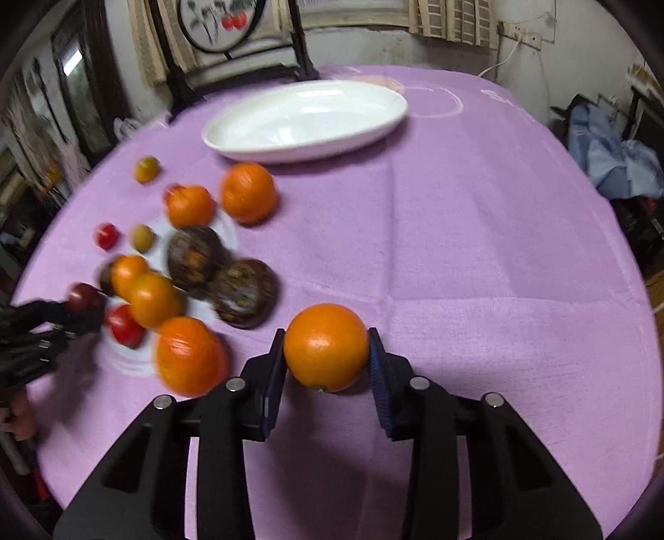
(1) the orange how wide
A rough figure will do.
Solution: around 4 cm
(2) From this vantage point, how far off is the orange? A rough figure will do.
Solution: around 9 cm
